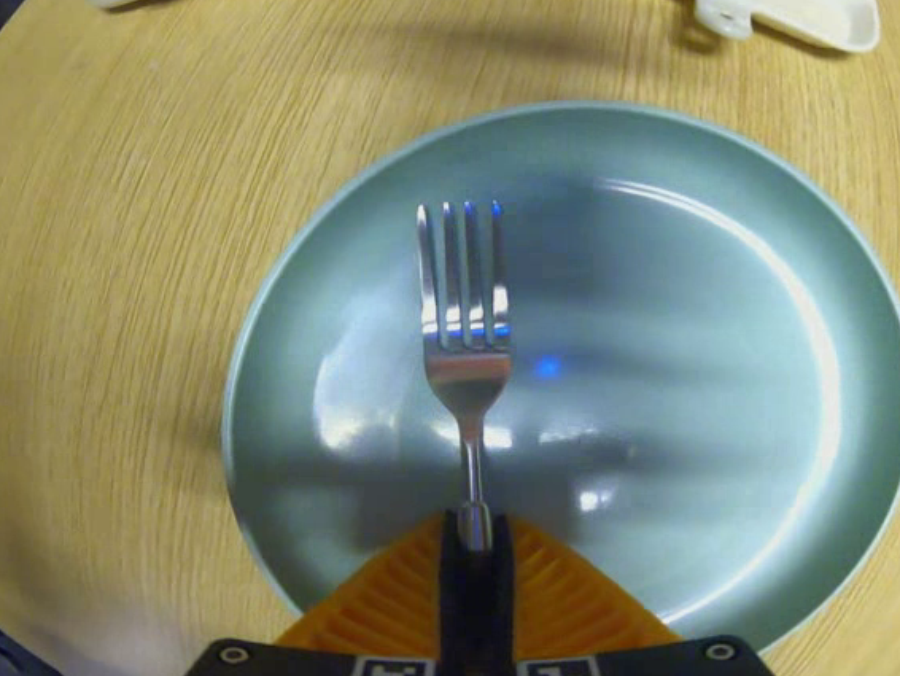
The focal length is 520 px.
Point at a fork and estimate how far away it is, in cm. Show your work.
Pixel: (461, 312)
Edge pixels: (427, 379), (510, 375)
Span in the image = sqrt((510 - 427)^2 + (379 - 375)^2) = 83 px
True span ≈ 2.2 cm
Distance from the camera = focal length * true span / span in the image = 520 * 2.2 / 83 = 13.8 cm
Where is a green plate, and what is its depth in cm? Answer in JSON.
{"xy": [702, 420], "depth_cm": 15.9}
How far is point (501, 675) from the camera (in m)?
0.064
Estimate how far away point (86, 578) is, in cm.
16.7
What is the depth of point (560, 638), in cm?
7.9
